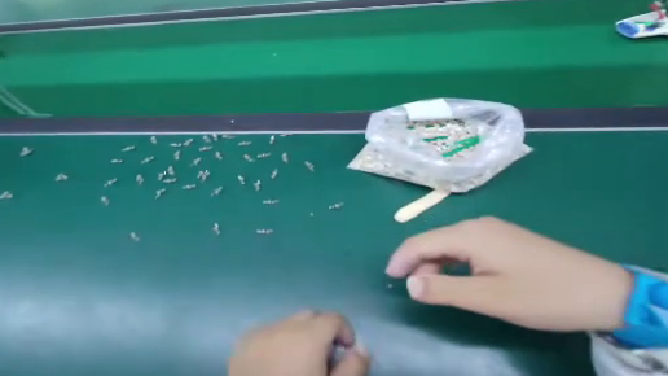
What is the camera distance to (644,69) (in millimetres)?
626

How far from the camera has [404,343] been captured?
15.92 inches

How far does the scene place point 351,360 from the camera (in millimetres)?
377

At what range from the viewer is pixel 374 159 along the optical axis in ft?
1.51

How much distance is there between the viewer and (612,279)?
27.0cm
